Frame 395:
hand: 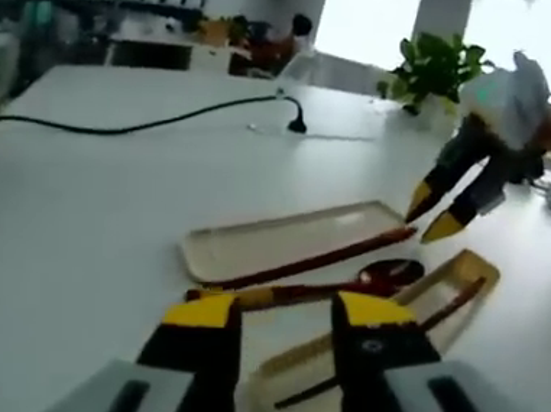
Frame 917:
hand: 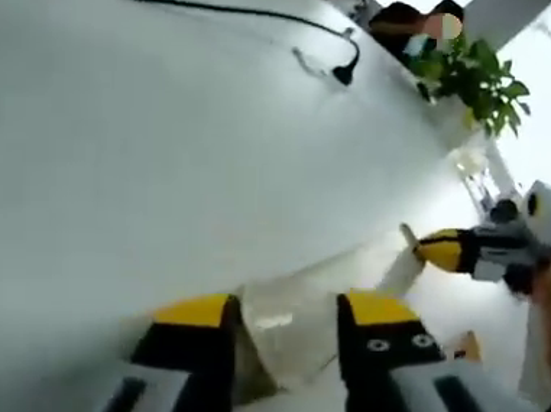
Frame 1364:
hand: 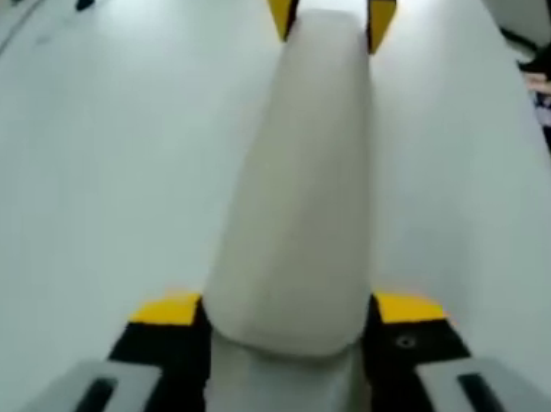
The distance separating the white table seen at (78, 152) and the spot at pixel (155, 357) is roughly 166 mm.
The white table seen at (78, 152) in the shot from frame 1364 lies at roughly 176 mm from the camera.
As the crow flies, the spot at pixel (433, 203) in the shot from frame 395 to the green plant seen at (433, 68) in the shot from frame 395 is 770 mm.
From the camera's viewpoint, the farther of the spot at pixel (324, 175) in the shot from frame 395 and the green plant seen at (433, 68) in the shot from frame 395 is the green plant seen at (433, 68) in the shot from frame 395.
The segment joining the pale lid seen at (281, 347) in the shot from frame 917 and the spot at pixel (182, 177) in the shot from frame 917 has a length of 102 mm.
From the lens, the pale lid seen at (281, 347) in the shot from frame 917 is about 136 mm away.
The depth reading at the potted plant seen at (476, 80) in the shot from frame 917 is 714 mm.
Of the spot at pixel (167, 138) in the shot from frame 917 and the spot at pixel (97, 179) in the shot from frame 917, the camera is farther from the spot at pixel (167, 138) in the shot from frame 917.
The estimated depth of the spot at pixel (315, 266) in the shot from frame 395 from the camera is 234 mm.
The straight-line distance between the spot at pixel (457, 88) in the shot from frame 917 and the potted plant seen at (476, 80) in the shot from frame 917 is 72 mm.
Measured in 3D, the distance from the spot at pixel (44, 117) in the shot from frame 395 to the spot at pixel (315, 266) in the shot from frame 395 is 443 mm.
